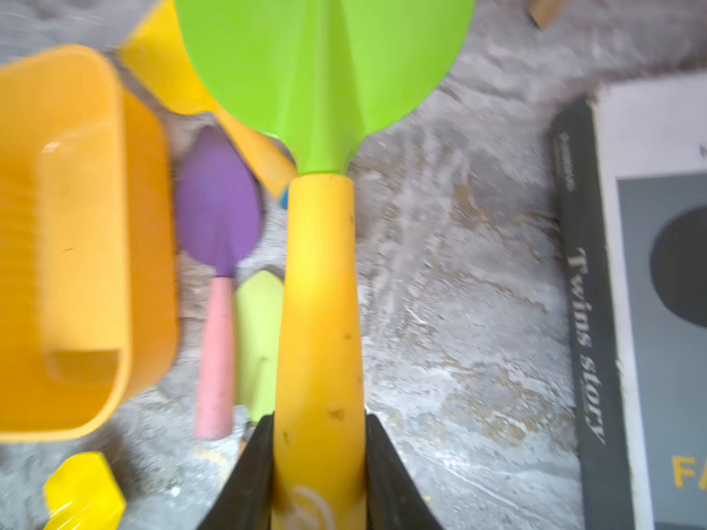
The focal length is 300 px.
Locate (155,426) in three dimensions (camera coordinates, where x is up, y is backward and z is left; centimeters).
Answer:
(-12.6, -23.1, 16.5)

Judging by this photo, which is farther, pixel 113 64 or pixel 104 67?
pixel 113 64

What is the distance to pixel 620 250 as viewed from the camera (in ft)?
0.557

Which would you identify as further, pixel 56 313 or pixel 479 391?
pixel 56 313

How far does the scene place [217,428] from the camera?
0.618 feet

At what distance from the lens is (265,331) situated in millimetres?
222

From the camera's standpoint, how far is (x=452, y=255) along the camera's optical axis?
0.216 metres

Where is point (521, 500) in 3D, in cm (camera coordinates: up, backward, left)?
(-13.8, -20.1, -10.4)

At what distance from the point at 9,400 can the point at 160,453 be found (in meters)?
0.117

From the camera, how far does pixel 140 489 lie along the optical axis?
229 mm

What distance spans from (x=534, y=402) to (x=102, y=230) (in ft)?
1.187

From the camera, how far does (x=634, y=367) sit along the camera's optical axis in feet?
0.540

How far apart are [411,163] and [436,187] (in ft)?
0.082

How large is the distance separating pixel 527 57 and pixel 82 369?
0.422 meters

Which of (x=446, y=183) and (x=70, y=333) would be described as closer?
(x=446, y=183)

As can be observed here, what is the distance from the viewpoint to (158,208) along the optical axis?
21.3 centimetres

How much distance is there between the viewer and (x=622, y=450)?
0.165 metres

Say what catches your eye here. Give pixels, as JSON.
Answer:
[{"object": "green shovel", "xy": [323, 83]}]
